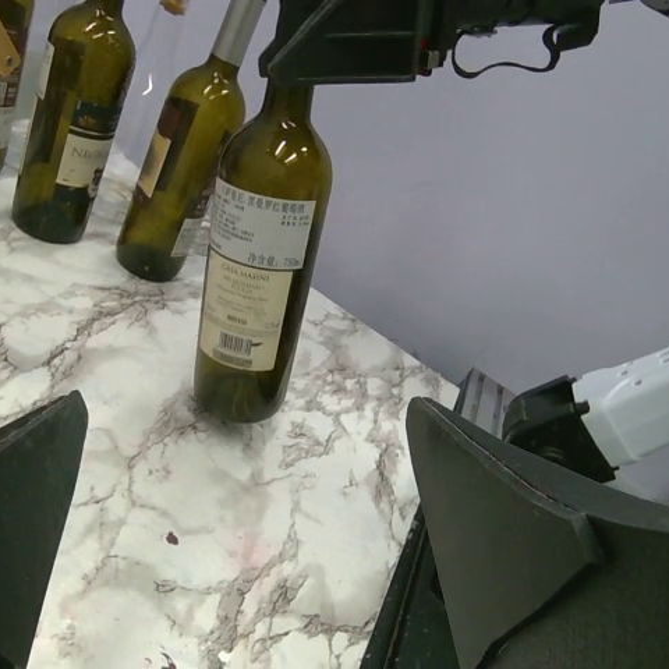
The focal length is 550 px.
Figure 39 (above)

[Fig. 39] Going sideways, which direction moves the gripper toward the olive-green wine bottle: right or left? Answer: left
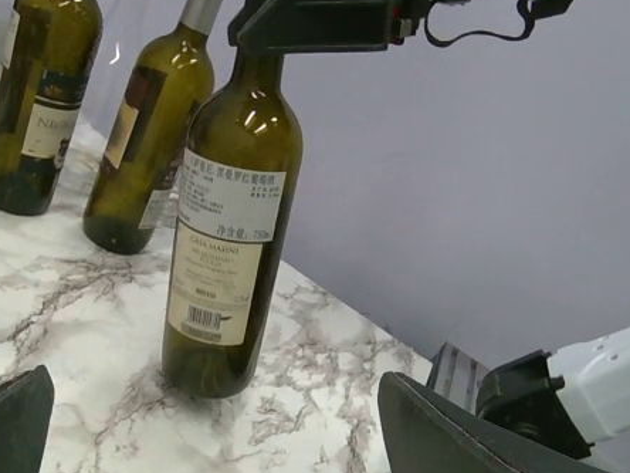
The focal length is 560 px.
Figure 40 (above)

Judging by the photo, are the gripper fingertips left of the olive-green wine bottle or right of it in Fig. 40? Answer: right
